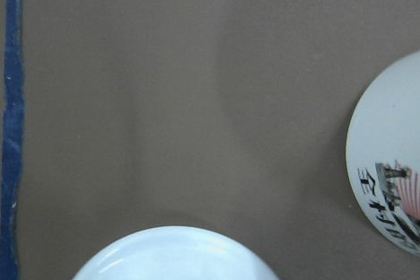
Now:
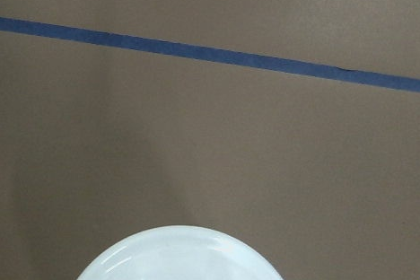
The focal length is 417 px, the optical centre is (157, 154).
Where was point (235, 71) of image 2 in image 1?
out of view
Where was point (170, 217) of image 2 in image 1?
out of view
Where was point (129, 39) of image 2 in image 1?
out of view
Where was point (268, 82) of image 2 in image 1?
out of view
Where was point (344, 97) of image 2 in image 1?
out of view
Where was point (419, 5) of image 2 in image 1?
out of view
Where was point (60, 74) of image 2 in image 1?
out of view
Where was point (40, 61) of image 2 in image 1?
out of view
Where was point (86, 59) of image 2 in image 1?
out of view
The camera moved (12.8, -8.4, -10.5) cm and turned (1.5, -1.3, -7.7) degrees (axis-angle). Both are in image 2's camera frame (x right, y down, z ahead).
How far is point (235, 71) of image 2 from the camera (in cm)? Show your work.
Match in image 1: out of view, so can't triangulate
Depth ≈ 30.4 cm
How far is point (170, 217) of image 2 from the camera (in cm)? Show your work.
Match in image 1: out of view, so can't triangulate
Depth ≈ 29.9 cm
